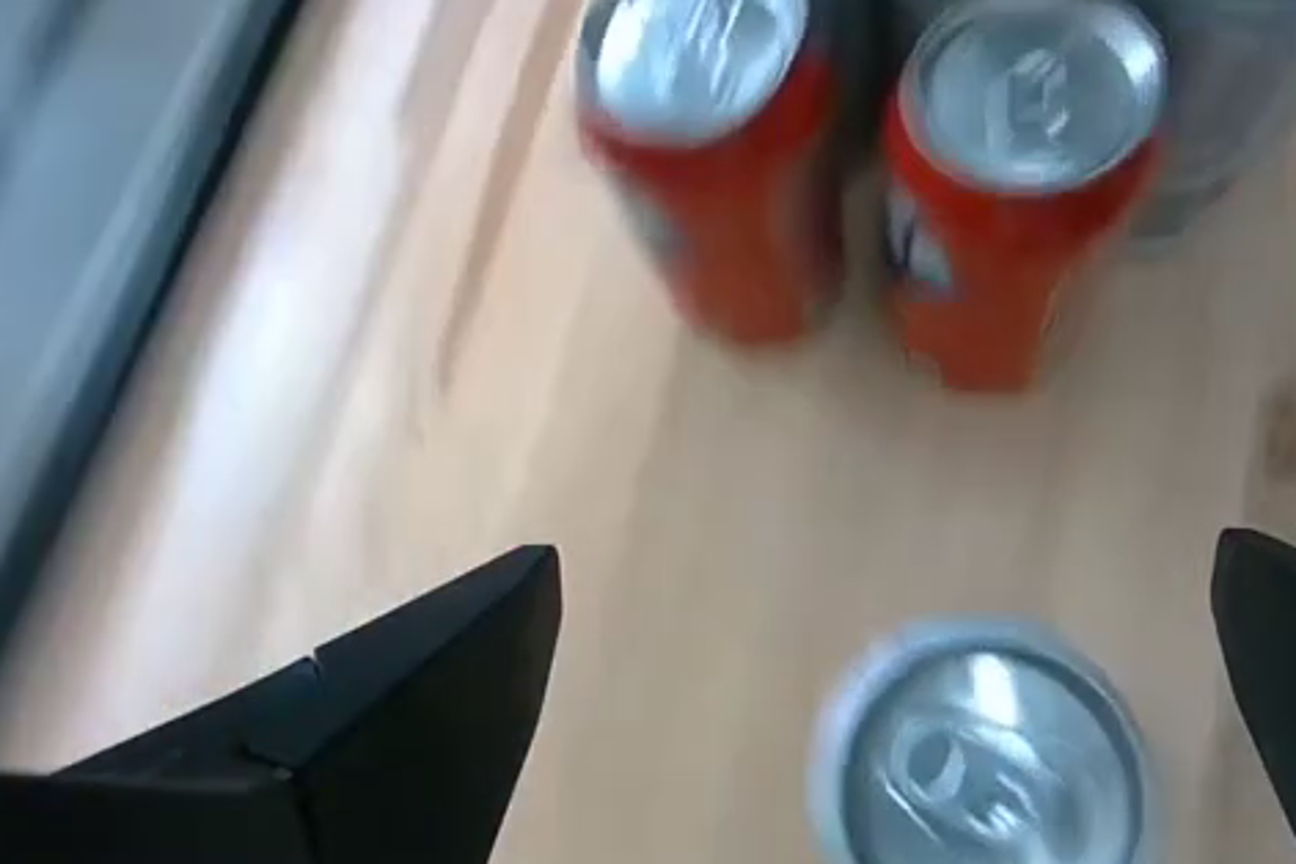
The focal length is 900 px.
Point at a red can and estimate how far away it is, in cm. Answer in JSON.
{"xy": [705, 67], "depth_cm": 20.8}
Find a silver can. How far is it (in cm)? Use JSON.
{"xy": [980, 791], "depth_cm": 15.5}
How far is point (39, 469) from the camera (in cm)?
37.2
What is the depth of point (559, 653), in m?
0.336
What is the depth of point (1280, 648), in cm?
9.0
